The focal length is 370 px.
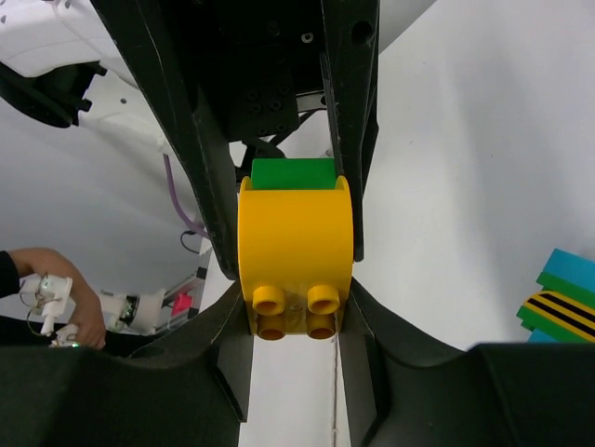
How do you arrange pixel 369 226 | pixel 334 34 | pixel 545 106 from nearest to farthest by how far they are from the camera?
1. pixel 334 34
2. pixel 545 106
3. pixel 369 226

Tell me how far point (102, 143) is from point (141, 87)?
110.7 cm

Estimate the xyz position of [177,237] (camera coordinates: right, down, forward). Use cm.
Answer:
(-51.8, 4.0, 148.9)

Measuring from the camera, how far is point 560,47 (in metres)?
0.350

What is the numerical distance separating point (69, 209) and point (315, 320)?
1453 mm

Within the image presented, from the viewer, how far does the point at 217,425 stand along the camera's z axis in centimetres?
7.2

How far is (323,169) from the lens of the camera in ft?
0.434

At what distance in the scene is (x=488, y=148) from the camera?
0.378 meters

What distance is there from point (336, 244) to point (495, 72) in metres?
0.405

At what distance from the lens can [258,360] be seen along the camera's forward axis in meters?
0.596

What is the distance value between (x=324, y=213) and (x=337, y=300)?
2.6 cm

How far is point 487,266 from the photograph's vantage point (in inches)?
13.19

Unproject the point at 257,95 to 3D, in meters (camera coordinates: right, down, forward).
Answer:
(-0.021, -0.060, 0.166)

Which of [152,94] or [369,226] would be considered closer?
[152,94]

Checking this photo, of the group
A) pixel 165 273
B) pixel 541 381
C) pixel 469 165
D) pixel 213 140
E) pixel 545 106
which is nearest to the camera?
pixel 541 381

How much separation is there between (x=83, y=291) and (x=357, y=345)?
3.441ft

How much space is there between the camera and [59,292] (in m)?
0.900

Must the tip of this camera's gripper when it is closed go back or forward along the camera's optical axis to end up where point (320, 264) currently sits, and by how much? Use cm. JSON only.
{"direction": "back", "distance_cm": 4.2}

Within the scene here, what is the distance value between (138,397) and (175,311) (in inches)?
40.21

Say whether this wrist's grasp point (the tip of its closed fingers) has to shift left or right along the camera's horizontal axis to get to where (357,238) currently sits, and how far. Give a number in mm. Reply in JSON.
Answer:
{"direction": "right", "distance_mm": 24}

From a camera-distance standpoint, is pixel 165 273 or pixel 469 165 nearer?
pixel 469 165

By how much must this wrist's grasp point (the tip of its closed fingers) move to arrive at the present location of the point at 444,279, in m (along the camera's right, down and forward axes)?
(0.144, 0.031, 0.219)

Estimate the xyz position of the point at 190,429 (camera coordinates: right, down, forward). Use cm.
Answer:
(-1.9, 3.4, 6.2)

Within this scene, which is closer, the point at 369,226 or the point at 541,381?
the point at 541,381

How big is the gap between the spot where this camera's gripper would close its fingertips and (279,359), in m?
0.438

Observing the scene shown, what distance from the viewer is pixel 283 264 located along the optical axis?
0.107 metres

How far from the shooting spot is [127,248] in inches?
59.66
